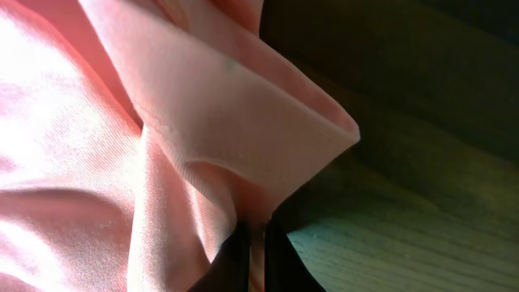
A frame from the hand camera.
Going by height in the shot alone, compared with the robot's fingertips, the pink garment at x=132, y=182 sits higher.
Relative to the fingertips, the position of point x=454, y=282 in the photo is lower.
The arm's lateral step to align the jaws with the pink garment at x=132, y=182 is 46mm to the left.
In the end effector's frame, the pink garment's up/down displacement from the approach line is 17mm up.
